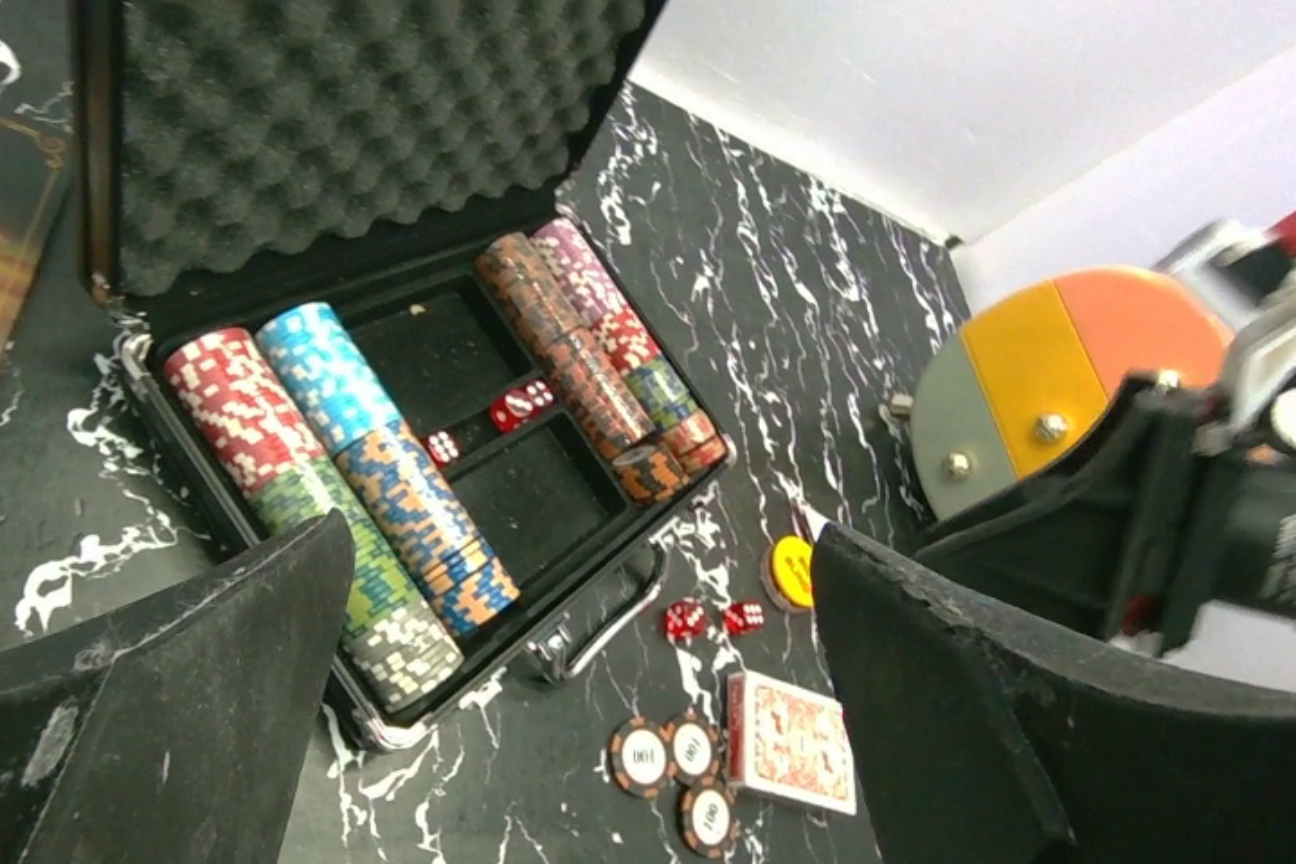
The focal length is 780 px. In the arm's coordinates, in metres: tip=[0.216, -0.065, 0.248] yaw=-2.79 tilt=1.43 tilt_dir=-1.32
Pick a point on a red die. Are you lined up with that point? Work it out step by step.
Red die: pixel (746, 616)
Where the gripper would land if it went straight down: (251, 714)
Gap right in the picture ≈ 0.277 m
Gap up in the picture ≈ 0.086 m
Picture right, in the arm's axes = (cos(yaw), sin(yaw)) = (cos(-2.79), sin(-2.79)) = (-0.939, -0.344)
Picture up, in the arm's axes = (-sin(yaw), cos(yaw)) = (0.344, -0.939)
Move = gap right × picture right + gap up × picture up = 0.277 × (-0.939, -0.344) + 0.086 × (0.344, -0.939) = (-0.231, -0.176) m
Goal = tip + move = (0.216, -0.065) + (-0.231, -0.176) = (-0.015, -0.241) m
Distance to move = √((-0.231)² + (-0.176)²) = 0.290 m
Lined up (within 0.02 m)? 0.290 ≥ 0.02, so no
